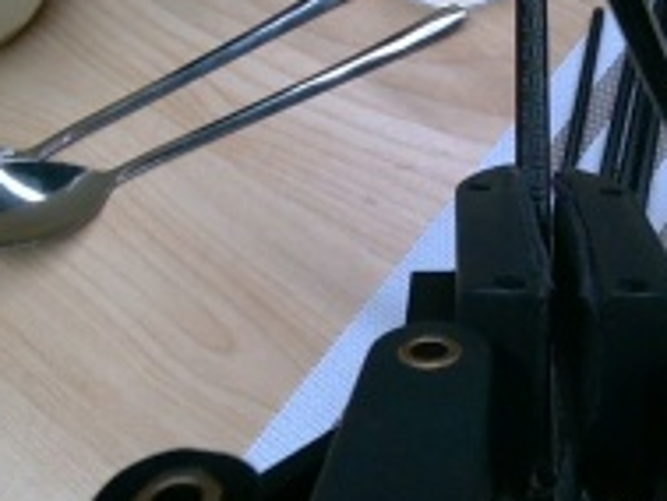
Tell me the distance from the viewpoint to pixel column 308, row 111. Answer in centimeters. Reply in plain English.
From where the picture was taken, pixel column 308, row 111 is about 27 centimeters away.
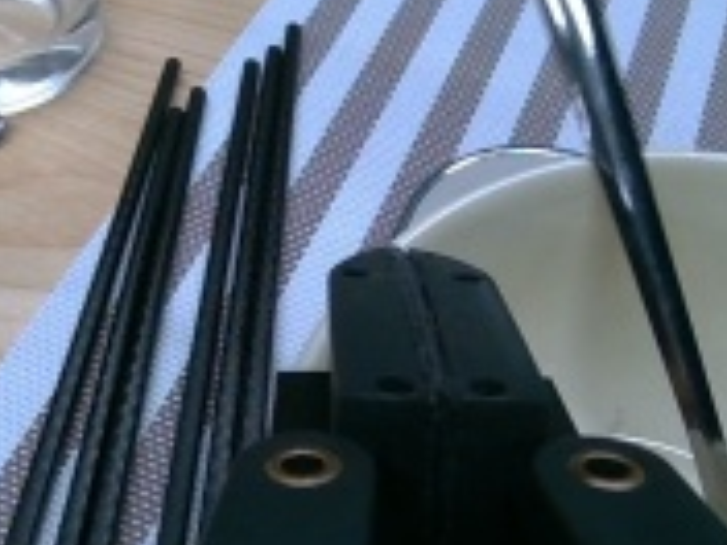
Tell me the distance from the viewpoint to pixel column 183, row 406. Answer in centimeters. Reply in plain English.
From where the picture was taken, pixel column 183, row 406 is about 19 centimeters away.
